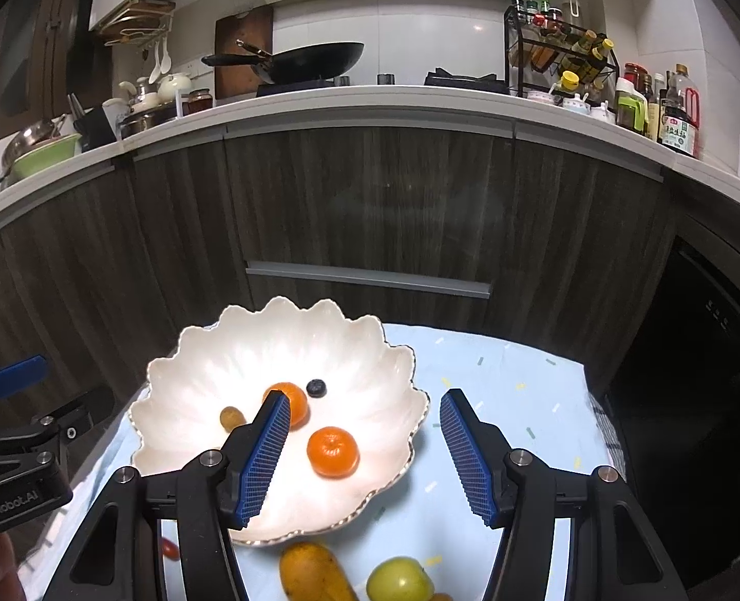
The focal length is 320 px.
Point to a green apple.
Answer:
(400,585)

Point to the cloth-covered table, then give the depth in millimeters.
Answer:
(514, 395), 329 millimeters

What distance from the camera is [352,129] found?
1.728ft

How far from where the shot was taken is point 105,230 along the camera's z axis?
0.620 m

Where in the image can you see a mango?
(317, 580)

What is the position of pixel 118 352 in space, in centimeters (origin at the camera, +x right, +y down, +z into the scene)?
(-74.8, 14.7, 71.0)

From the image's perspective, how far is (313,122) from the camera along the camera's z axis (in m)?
0.531

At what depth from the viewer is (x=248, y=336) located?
14.34 inches

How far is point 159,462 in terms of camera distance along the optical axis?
209 mm

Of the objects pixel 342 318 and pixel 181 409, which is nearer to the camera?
pixel 181 409

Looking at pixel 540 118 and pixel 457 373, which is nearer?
pixel 457 373

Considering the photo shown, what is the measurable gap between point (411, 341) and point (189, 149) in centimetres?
66.1

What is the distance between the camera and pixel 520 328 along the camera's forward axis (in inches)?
26.73

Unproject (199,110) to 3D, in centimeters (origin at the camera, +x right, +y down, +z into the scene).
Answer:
(-65.0, -74.5, 92.6)

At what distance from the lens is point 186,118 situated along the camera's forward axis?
21.09 inches

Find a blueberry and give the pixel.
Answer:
[315,387]

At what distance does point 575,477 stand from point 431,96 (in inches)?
21.67

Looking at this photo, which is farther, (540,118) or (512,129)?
(512,129)

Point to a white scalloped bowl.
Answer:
(195, 369)

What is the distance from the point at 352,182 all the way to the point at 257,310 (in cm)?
43.9

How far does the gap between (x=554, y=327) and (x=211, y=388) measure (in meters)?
0.704

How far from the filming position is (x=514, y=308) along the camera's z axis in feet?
2.146
